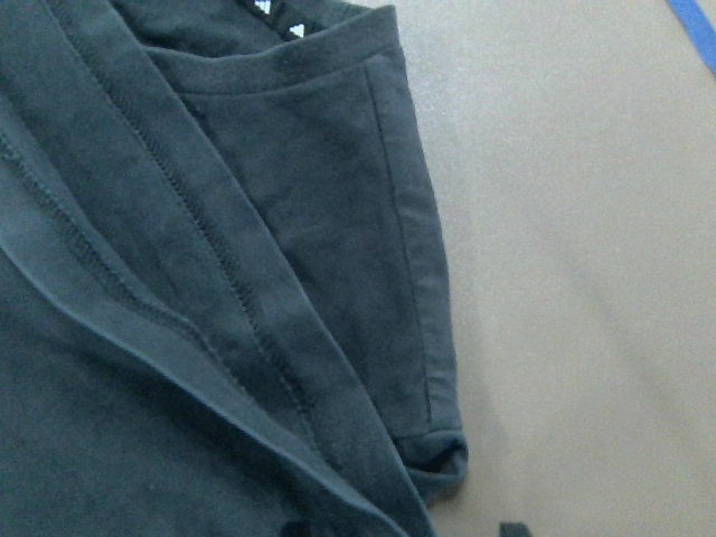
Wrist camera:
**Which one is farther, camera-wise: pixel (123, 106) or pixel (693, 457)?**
Pixel (123, 106) lies farther out.

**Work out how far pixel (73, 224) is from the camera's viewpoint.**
Roughly 18.1 cm.

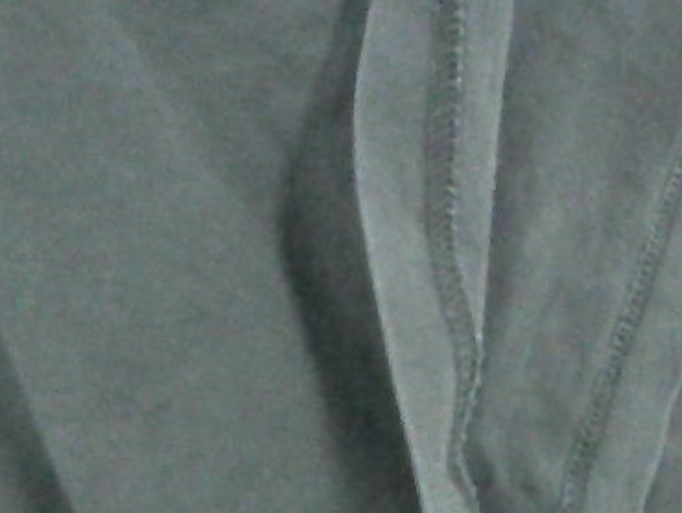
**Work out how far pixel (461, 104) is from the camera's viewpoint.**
Roughly 19.2 cm.

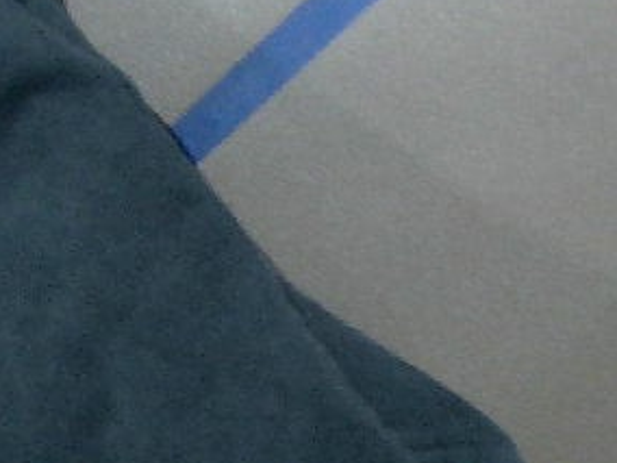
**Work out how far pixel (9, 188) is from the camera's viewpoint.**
Roughly 19.6 cm.

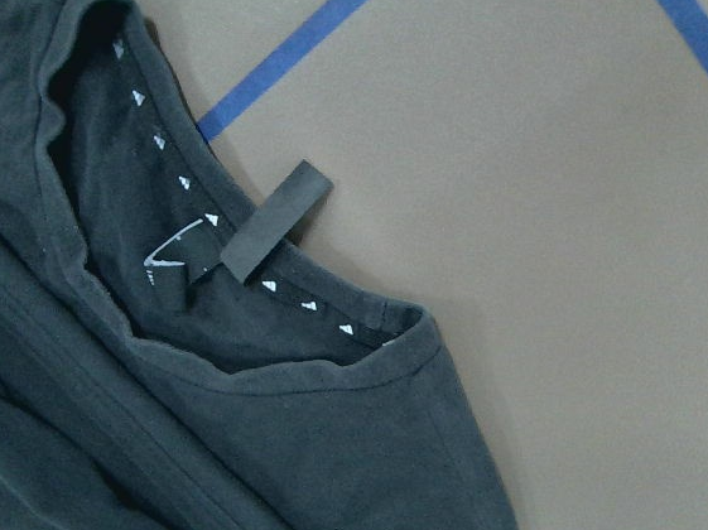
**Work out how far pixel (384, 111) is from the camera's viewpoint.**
Roughly 23.4 cm.

